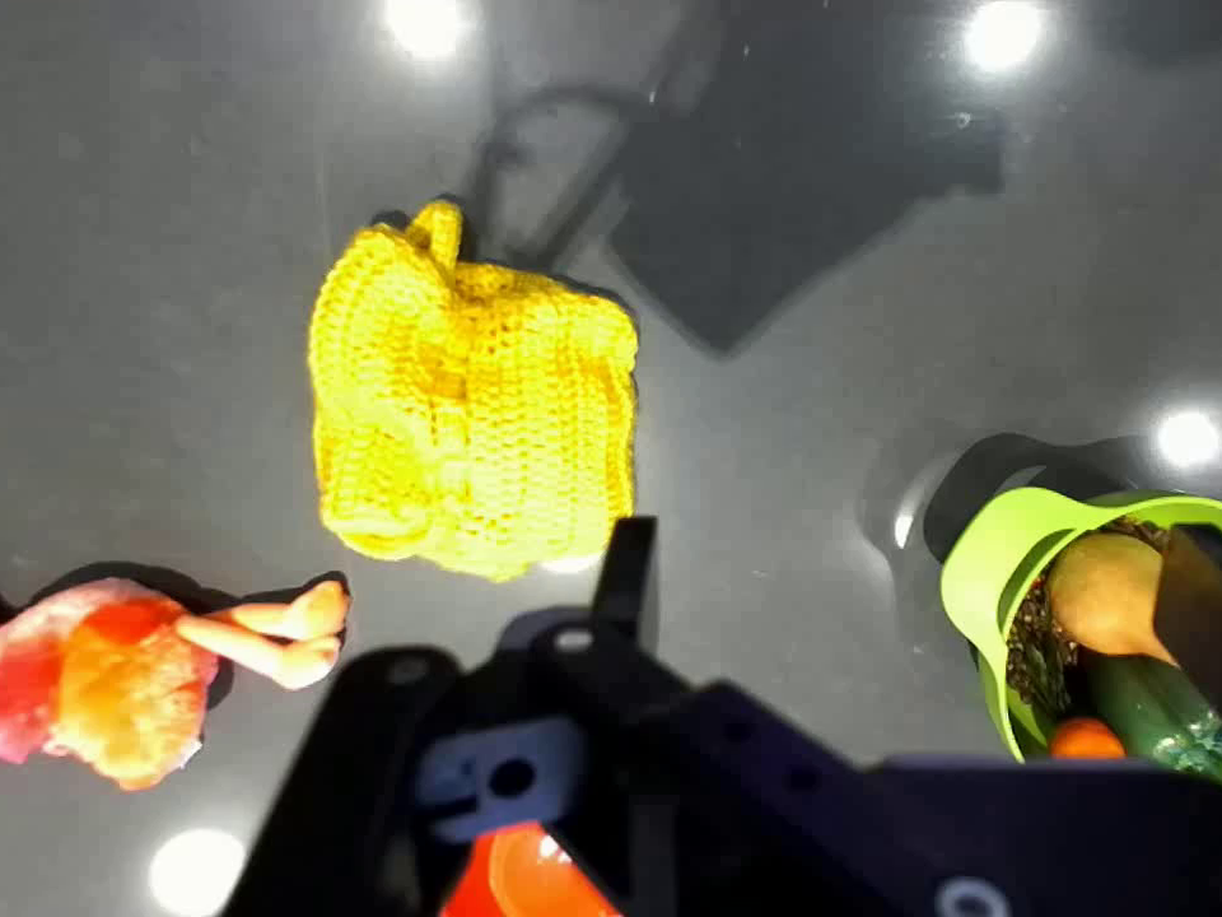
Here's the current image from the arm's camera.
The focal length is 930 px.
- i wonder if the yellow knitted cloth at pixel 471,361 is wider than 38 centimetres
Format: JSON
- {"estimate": false}
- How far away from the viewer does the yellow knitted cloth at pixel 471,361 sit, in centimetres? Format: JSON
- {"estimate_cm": 47.3}
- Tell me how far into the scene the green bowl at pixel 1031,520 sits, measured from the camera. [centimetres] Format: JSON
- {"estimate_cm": 47.0}
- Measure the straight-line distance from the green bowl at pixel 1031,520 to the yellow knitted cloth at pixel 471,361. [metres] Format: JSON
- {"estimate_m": 0.294}
